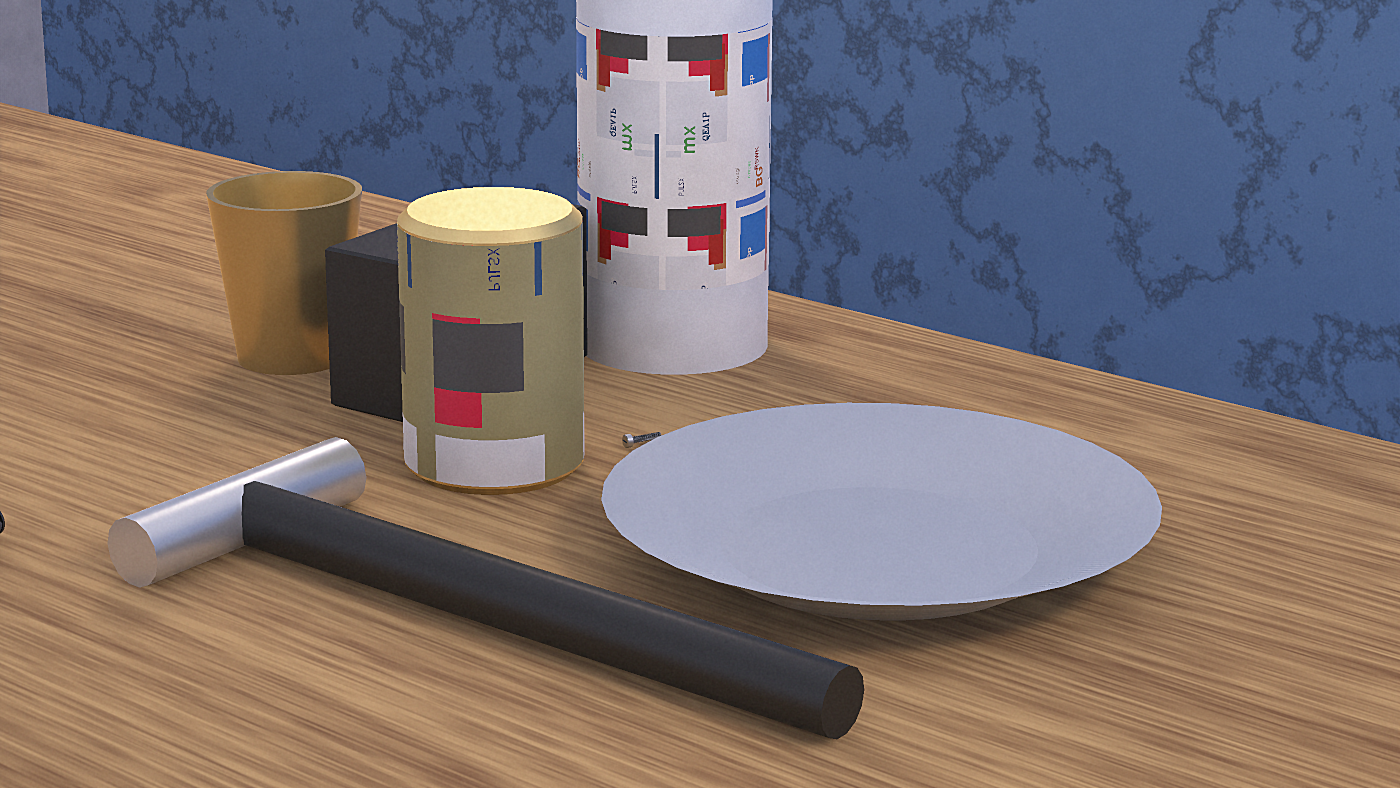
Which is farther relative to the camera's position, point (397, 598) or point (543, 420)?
point (543, 420)

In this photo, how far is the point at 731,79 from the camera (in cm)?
123.9

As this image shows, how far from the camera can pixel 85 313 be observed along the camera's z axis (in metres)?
1.357

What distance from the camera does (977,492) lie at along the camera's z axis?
1.121 meters

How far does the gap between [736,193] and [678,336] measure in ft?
0.228

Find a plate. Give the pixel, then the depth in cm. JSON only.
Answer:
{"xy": [881, 507], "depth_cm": 111.0}

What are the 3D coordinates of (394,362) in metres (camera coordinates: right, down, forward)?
(-0.130, -0.013, 1.204)

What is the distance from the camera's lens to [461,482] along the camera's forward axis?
1127 mm

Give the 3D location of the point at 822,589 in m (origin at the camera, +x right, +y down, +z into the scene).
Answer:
(0.045, 0.072, 1.032)

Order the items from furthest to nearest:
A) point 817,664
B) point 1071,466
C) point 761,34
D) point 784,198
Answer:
point 784,198 → point 761,34 → point 1071,466 → point 817,664

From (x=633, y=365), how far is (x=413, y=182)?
0.548 m

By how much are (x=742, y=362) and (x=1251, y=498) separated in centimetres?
26.1

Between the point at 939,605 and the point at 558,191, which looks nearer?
the point at 939,605

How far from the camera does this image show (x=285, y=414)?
1221 mm

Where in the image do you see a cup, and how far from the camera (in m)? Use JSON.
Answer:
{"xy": [281, 262], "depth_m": 1.246}

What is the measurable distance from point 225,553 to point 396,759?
0.609 ft

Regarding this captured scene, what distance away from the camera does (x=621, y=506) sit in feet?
3.479

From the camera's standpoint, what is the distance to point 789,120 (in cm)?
158.0

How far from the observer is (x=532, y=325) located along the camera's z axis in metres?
1.109
